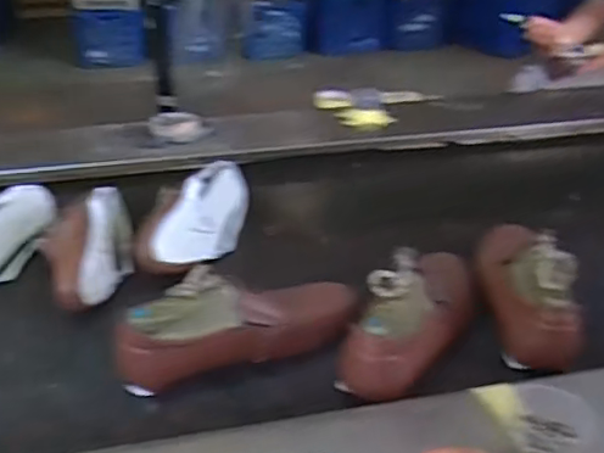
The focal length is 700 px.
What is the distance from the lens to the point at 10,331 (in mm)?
793

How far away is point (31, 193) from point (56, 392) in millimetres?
388

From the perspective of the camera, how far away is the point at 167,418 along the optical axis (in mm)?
680

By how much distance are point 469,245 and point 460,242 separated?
0.051 feet

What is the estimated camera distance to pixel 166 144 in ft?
4.140

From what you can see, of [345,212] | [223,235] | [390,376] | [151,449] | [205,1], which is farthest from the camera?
[205,1]

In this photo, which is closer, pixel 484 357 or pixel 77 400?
pixel 77 400

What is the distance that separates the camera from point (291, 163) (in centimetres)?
122.6

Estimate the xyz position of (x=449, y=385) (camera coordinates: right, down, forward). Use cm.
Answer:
(16.1, 17.4, 76.8)

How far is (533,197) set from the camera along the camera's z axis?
1131mm

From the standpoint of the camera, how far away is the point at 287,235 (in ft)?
3.525

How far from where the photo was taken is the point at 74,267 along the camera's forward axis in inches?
32.07

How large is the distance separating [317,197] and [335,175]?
0.334ft

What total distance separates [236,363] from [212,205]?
31.6 cm

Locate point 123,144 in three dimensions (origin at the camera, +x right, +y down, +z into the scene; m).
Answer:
(-0.329, -0.152, 1.271)

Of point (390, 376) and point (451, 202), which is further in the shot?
point (451, 202)

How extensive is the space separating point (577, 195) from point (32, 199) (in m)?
0.833

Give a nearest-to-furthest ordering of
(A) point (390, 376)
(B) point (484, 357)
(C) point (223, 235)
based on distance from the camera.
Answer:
(A) point (390, 376), (B) point (484, 357), (C) point (223, 235)

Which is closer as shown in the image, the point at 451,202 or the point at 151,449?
the point at 151,449

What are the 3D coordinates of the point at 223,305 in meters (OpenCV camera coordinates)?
(-0.080, 0.080, 0.704)

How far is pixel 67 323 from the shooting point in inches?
31.66

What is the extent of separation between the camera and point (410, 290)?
2.367 feet

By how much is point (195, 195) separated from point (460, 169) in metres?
0.514
